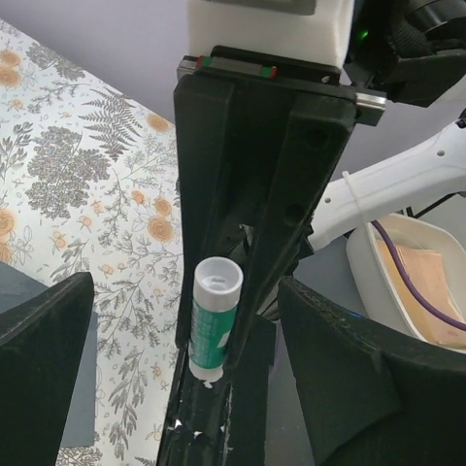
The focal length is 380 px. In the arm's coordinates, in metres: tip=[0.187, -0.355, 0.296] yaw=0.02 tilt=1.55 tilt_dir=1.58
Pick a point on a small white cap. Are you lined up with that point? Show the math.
Small white cap: pixel (217, 283)
Going straight down, the gripper lands at: (33, 422)
Offset right in the image ≈ 0.012 m
Offset up in the image ≈ 0.000 m
Image right, in the arm's axes = (cos(yaw), sin(yaw)) = (cos(0.02), sin(0.02)) = (1.000, 0.020)
Image up, in the arm's axes = (-sin(yaw), cos(yaw)) = (-0.020, 1.000)
Move = offset right × image right + offset up × image up = 0.012 × (1.000, 0.020) + 0.000 × (-0.020, 1.000) = (0.012, 0.000) m
Target = tip + move = (0.187, -0.355) + (0.012, 0.000) = (0.199, -0.355) m
Distance to move = √(0.012² + 0.000²) = 0.012 m
Lined up (within 0.02 m)? 0.012 < 0.02, so yes
